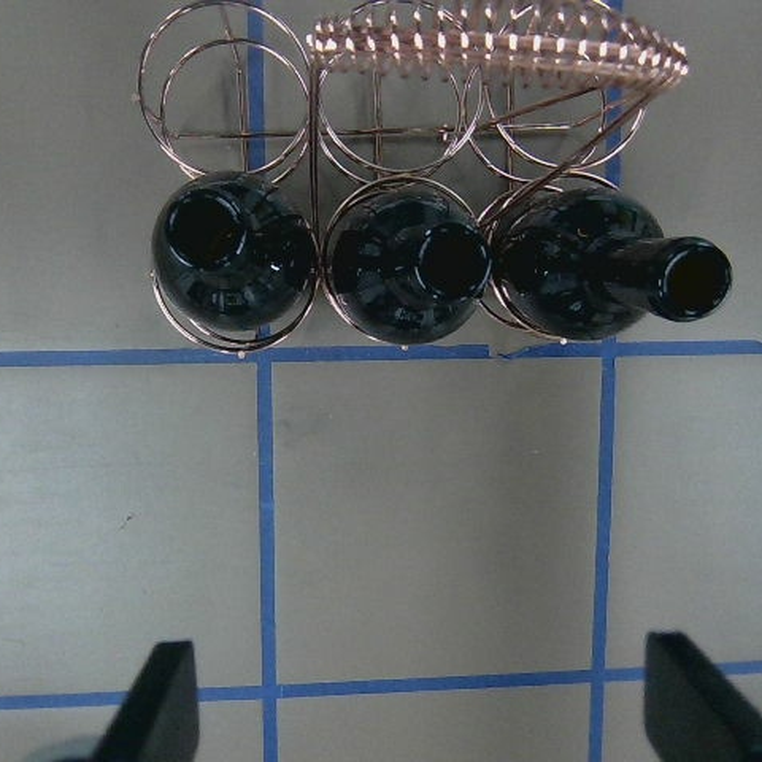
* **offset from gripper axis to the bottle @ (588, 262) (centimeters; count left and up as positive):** (-8.7, 9.5)
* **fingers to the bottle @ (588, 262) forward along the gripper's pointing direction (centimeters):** 17.1
